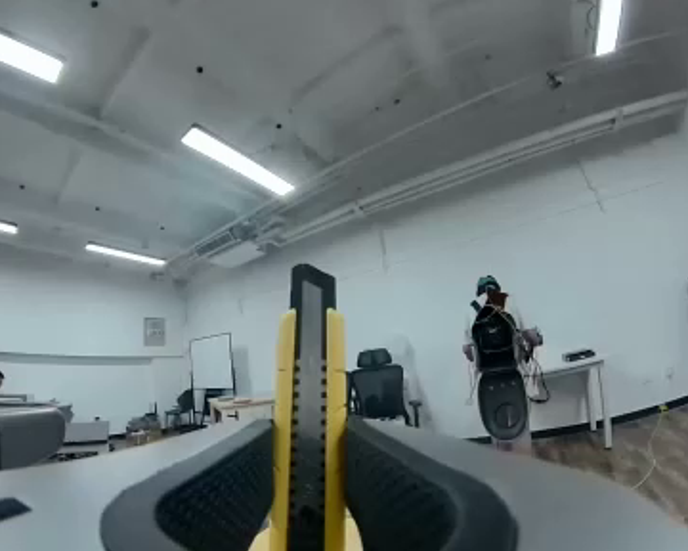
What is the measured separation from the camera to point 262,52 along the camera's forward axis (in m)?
2.009

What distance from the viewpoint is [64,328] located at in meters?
3.104

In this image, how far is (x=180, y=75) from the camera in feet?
6.416

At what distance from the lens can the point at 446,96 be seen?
2861 mm

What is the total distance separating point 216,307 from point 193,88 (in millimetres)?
3426

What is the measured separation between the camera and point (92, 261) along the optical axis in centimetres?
364.0

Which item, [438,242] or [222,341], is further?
[222,341]

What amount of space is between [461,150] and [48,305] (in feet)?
19.315

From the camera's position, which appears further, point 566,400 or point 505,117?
point 505,117

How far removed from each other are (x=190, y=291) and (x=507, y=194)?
5250mm

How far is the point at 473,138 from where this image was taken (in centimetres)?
300.1

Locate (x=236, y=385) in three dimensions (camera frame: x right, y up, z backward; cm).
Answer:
(-162.7, -169.5, -407.8)

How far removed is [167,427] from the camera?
3.995m

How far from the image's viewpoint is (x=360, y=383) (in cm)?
249.3

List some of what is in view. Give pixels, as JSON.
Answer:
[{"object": "knife", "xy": [312, 370]}]

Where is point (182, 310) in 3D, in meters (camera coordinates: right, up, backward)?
(-3.032, -0.672, -4.939)

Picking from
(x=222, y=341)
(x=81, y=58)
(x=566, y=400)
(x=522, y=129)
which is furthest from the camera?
(x=222, y=341)

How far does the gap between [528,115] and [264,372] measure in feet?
14.888
